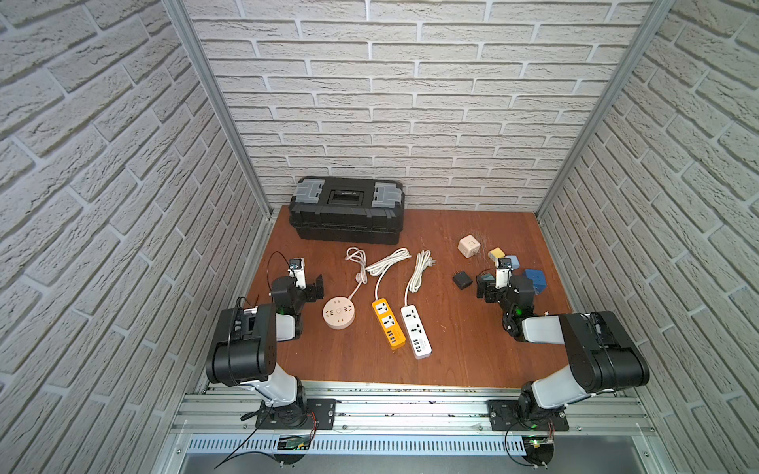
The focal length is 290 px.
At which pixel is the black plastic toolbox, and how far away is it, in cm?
(343, 210), 100.0 cm
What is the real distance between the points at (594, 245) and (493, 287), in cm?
39.3
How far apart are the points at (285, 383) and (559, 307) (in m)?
0.872
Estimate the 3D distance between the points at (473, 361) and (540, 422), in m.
0.216
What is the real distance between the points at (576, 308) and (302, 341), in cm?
93.7
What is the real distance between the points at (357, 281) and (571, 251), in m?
0.802
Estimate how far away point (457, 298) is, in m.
0.977
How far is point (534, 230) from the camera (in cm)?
118.7
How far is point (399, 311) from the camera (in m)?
0.923
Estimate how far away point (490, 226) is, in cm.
119.7
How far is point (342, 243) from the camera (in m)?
1.123
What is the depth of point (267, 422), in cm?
74.1
